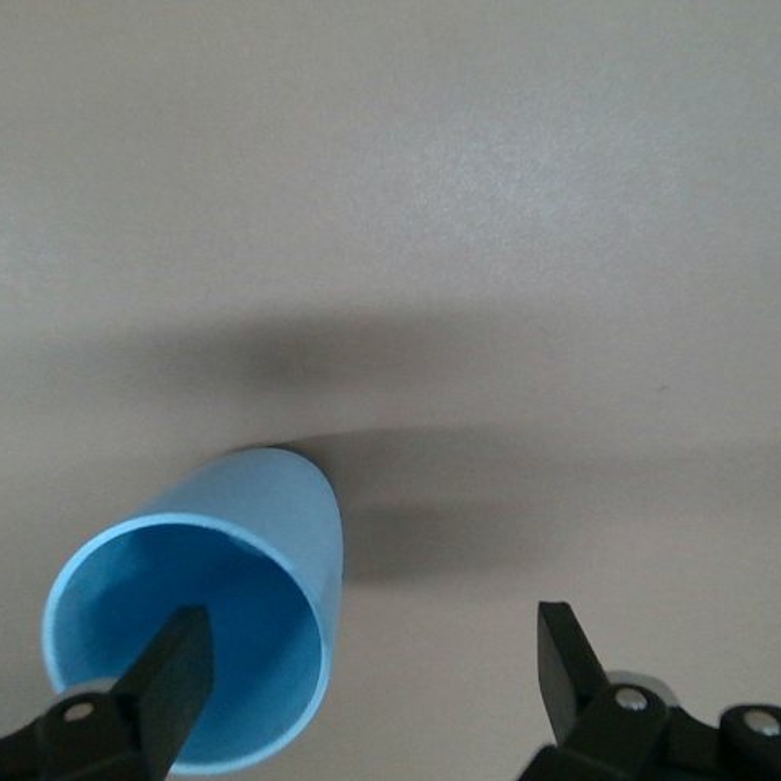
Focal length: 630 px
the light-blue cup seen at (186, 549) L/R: left
